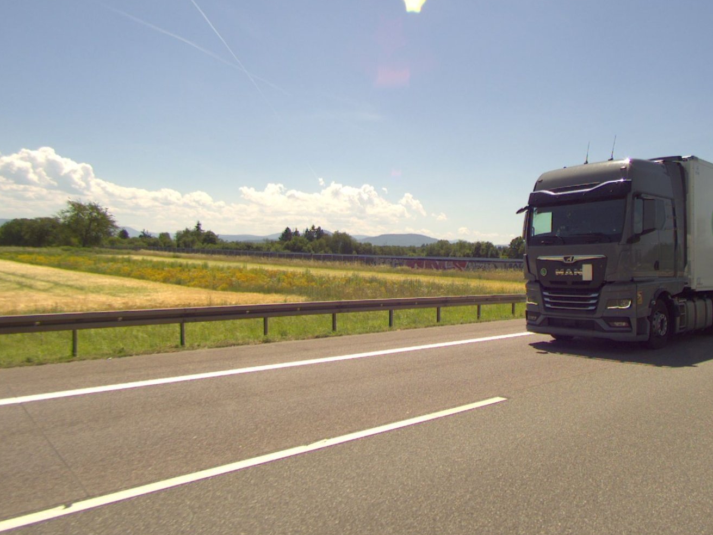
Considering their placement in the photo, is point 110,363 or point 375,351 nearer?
point 110,363

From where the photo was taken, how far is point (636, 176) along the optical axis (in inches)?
393

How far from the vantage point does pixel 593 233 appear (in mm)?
10475

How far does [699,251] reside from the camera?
37.2 feet

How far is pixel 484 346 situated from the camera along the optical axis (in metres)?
10.5

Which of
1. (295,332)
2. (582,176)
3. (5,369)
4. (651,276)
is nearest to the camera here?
(5,369)

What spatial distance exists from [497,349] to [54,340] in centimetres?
1088

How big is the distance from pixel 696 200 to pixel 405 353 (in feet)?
24.1

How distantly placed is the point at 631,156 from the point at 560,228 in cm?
240

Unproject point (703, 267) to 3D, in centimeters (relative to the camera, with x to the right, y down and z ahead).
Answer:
(774, 1, 1147)

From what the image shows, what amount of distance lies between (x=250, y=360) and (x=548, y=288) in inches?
247

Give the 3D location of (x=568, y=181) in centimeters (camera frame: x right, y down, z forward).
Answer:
(450, -175, 1113)

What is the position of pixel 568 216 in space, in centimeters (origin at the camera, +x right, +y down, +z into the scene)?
(492, -112, 1219)

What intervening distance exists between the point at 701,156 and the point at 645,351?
188 inches

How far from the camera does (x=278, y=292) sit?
26.9 meters

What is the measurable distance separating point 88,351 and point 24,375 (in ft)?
11.5

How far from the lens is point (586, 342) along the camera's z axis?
11.1 metres

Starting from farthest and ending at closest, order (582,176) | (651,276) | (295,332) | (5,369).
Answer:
1. (295,332)
2. (582,176)
3. (651,276)
4. (5,369)

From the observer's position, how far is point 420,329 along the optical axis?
13.9 metres

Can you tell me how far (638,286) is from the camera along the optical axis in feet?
32.2

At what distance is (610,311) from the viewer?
33.1 ft

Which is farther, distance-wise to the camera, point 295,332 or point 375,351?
point 295,332
